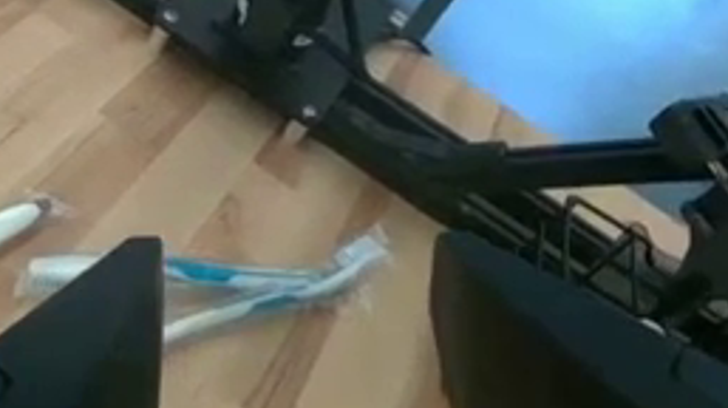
Q: Could you check if the spot at pixel (x=468, y=49) is closer to the camera than 2 m? (yes/no)
A: No
Q: Could you check if the spot at pixel (x=324, y=38) is closer to the camera than 0.42 m? (yes/no)
A: No
Q: Could you check if the spot at pixel (x=361, y=233) is closer to the camera than 0.23 m? (yes/no)
A: No
Q: Could you check if the spot at pixel (x=417, y=157) is closer to the camera than 1 m? (yes/no)
A: Yes
Q: Could you check if the spot at pixel (x=77, y=15) is closer to the camera than 1.1 m? (yes/no)
A: Yes
